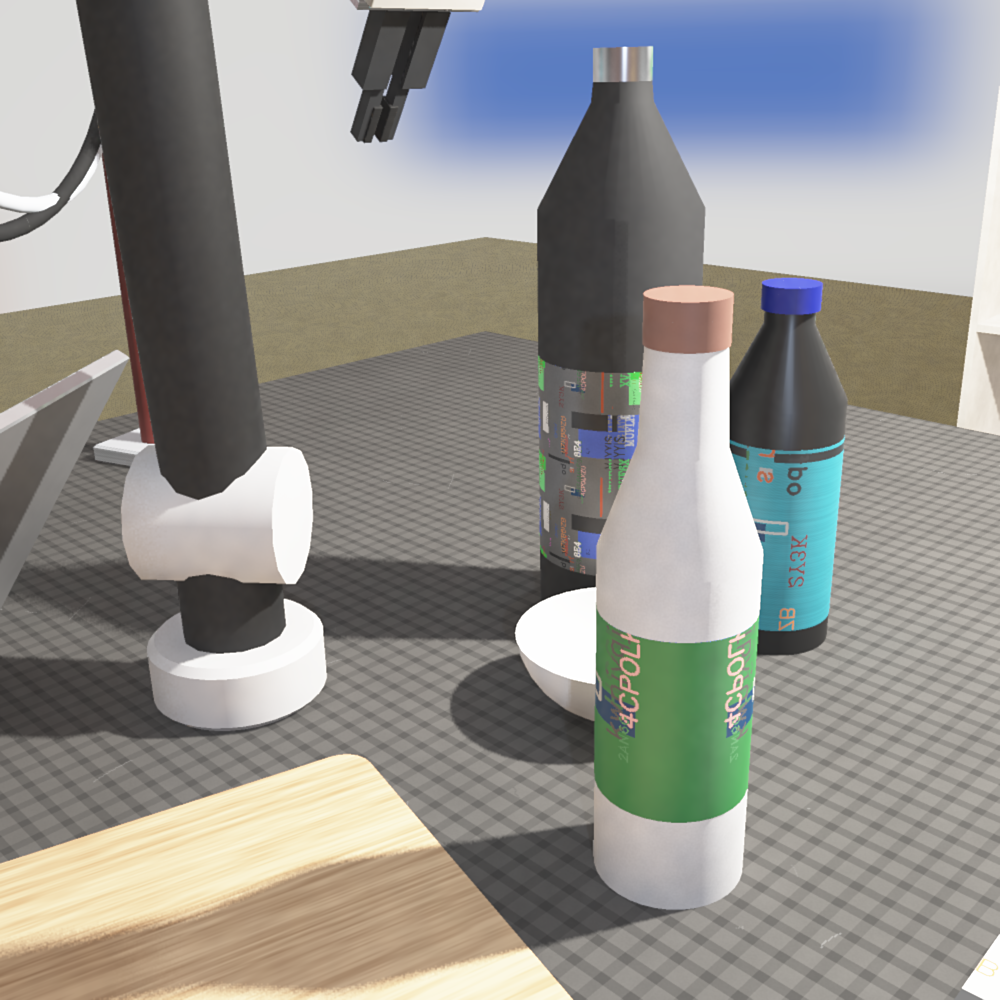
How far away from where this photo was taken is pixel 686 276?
1.910 ft

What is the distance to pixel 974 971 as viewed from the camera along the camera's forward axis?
405 millimetres

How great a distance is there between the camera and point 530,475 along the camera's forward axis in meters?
0.91

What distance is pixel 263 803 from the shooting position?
1.662ft

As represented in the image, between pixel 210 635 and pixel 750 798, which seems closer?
pixel 750 798

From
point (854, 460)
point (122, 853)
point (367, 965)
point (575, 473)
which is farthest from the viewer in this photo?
point (854, 460)

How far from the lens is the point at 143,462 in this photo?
54.8 centimetres

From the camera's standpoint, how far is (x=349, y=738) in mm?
555

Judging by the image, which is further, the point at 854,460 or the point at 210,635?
the point at 854,460

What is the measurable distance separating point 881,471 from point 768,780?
1.461ft

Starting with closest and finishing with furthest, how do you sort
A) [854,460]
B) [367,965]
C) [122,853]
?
1. [367,965]
2. [122,853]
3. [854,460]

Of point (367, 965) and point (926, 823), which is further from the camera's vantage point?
point (926, 823)

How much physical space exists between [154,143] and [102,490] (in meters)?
0.48

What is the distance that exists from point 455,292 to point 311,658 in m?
4.40

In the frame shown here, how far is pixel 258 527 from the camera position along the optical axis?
53.1 cm

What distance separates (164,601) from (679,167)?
0.40 metres

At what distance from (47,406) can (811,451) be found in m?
0.37

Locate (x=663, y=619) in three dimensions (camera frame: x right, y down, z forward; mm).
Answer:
(57, 41, 396)

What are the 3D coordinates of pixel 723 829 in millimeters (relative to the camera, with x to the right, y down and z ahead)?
(84, 124, 432)

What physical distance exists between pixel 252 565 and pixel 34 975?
0.20 m

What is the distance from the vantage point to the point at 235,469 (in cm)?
53.4

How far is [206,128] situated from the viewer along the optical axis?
1.555ft

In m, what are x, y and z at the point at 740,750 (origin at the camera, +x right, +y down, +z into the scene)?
(0.089, 0.093, 0.425)
